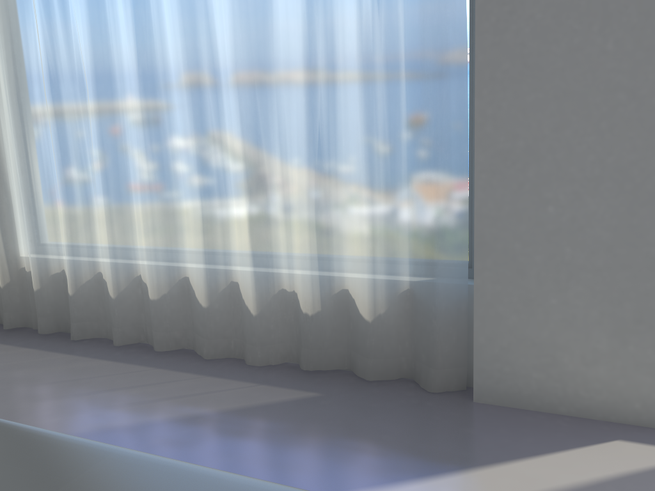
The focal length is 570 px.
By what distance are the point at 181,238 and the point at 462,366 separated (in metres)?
1.65

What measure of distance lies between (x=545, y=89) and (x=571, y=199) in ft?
1.43

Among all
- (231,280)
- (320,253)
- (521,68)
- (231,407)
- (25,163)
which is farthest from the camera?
(25,163)

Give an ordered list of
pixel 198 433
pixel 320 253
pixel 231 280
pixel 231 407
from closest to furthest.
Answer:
1. pixel 198 433
2. pixel 231 407
3. pixel 320 253
4. pixel 231 280

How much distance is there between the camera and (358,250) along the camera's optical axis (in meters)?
2.68

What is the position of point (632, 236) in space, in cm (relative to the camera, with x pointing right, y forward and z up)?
(116, 215, 3)

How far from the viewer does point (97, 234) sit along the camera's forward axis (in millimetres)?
3414

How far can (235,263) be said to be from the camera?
305 cm

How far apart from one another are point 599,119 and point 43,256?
3208 mm

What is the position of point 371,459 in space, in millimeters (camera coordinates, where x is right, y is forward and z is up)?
(166, 2115, -798)

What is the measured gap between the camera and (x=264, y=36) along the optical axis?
2.71m

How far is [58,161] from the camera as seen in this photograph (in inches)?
131

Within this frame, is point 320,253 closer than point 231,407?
No

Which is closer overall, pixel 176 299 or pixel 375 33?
pixel 375 33

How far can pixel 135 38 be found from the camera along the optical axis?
9.69 ft

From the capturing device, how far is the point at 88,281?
348cm

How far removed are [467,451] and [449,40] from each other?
1636 millimetres

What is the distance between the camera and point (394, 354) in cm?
275

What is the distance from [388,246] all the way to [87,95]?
1.96m

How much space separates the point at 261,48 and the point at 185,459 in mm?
1863

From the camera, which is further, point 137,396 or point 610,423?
point 137,396

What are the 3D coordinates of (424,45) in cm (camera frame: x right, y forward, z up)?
(41, 238, 84)

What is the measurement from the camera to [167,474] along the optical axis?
471 mm
